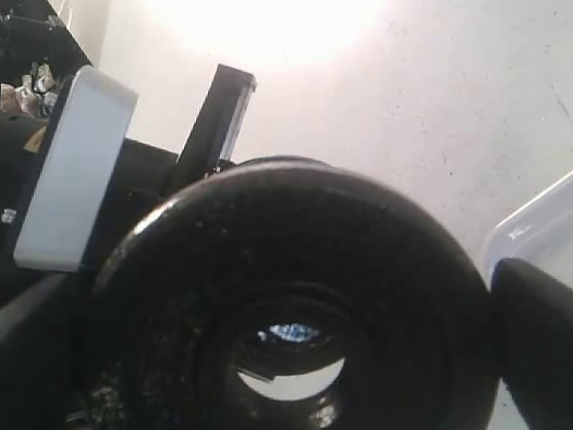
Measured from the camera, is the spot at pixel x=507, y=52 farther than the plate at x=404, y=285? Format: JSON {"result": true}
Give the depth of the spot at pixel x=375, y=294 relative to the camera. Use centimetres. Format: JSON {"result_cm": 9.9}
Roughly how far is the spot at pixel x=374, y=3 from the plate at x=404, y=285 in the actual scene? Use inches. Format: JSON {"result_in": 14.7}
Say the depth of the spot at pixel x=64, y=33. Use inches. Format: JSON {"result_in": 53.4}
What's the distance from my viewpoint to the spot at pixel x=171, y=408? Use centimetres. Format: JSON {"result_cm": 10.1}
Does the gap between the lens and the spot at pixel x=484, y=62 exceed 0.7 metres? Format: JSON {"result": false}
